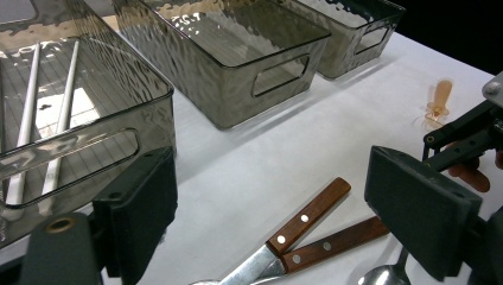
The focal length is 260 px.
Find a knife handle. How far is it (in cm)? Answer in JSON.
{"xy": [280, 242], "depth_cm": 18.8}
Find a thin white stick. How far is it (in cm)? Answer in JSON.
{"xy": [65, 114], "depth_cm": 25.0}
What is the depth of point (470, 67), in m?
0.460
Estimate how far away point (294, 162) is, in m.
0.256
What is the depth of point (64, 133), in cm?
14.7
